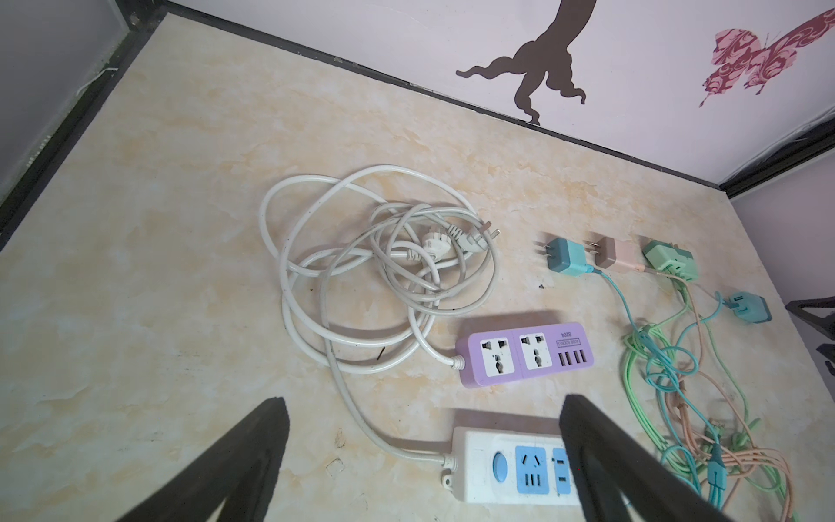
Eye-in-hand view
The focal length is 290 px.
Is it false that the white power strip located at [511, 468] is closer to the camera than the plug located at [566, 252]?

no

When laying out callouts, which side of the white power strip located at [511, 468], right or left, is nearer the gripper?

left

Towing the plug and the white power strip located at [511, 468] away from the lens together, is the plug the trailing one?

no

